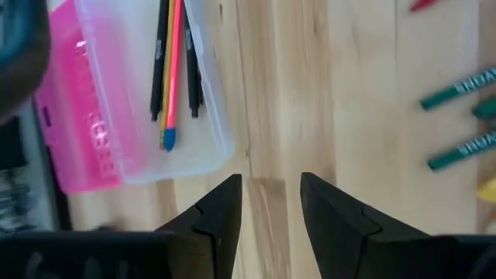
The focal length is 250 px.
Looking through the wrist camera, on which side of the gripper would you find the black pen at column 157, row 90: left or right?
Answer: left
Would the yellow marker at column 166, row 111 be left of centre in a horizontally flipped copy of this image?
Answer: no
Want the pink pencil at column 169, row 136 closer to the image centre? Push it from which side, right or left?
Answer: left
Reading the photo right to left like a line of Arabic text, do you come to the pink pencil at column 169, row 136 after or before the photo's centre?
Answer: after
